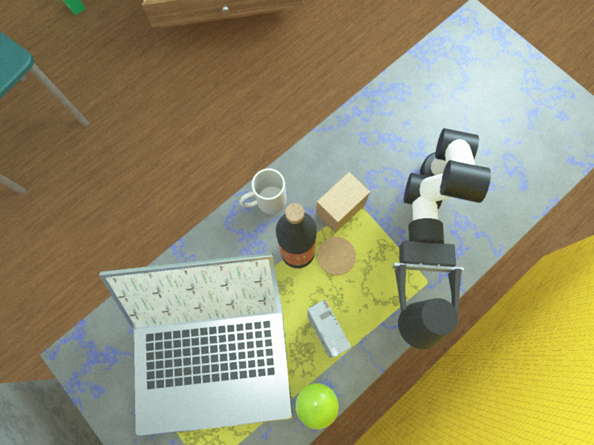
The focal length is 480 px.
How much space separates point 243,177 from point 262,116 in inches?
11.43

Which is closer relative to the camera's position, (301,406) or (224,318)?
(301,406)

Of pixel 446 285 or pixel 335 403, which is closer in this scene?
pixel 335 403

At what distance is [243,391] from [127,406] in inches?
9.52

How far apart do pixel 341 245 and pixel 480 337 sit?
77.8 centimetres

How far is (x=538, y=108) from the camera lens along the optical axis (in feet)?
3.748

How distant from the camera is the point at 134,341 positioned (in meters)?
0.998

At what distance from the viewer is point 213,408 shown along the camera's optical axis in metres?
0.959

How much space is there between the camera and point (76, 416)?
1178 millimetres

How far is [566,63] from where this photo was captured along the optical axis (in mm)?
2076

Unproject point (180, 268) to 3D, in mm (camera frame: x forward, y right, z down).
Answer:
(870, -214, 85)

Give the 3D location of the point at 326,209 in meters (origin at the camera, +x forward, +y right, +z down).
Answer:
(0.984, 0.061, -0.027)

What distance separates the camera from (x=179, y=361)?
0.984 metres

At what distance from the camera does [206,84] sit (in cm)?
208.1

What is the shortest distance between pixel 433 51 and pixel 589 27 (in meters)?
1.412

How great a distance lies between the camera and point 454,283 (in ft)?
2.926

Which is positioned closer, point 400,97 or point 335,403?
point 335,403

